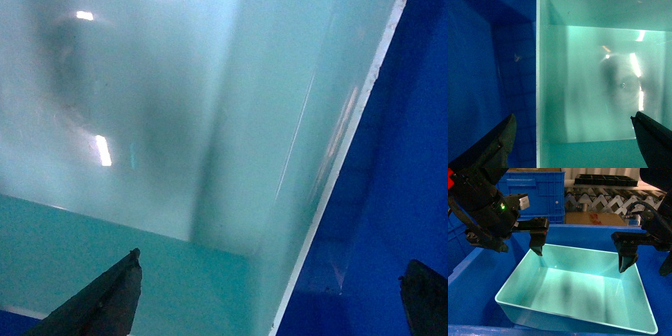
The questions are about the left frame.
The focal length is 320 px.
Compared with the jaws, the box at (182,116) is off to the left.
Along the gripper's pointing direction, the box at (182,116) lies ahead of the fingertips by 14.4cm.
